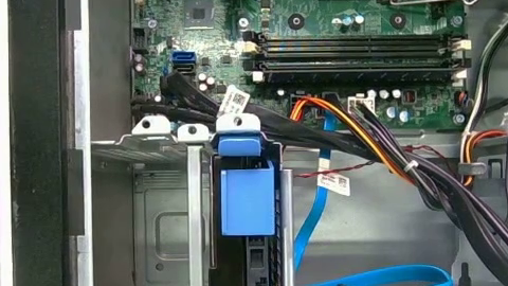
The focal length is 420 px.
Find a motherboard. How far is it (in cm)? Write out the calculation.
Location: (272, 11)
Endpoints: (132, 27), (465, 27)
Apparent size = 465 - 132 = 333 px
True size ≈ 24.5 cm
Depth = focal length × true size / apparent size = 420 × 24.5 / 333 = 30.9 cm
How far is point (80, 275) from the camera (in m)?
0.16
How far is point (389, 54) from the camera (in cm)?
29.9
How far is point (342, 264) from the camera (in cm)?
32.7
